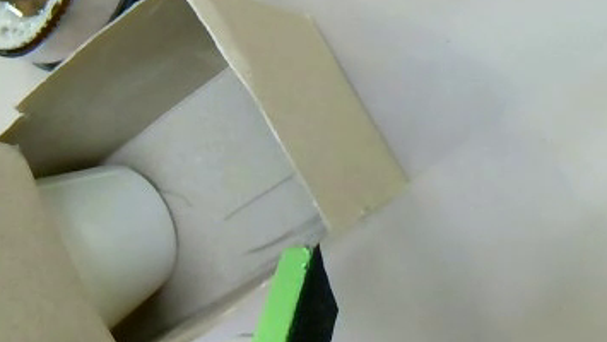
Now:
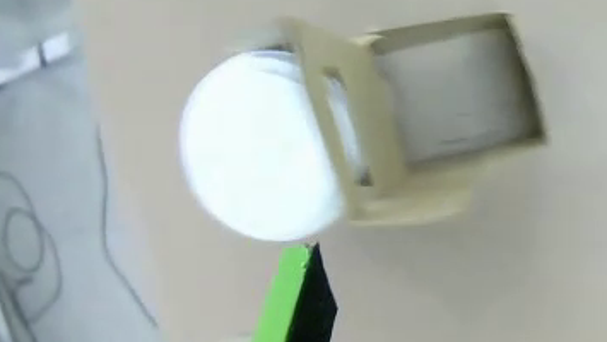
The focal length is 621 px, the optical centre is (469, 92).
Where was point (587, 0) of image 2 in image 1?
out of view
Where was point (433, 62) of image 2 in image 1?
[205, 115]
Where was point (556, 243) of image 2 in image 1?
out of view
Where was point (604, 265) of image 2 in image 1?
out of view
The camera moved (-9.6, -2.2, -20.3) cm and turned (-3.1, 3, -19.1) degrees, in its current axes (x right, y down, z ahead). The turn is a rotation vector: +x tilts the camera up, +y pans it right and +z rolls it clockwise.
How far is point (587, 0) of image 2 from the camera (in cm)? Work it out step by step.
Match in image 1: out of view, so can't triangulate
Depth: about 44.3 cm
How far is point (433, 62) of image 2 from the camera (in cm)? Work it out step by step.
Match in image 1: (205, 115)
Lens distortion: too large to triangulate
Depth: about 44.9 cm
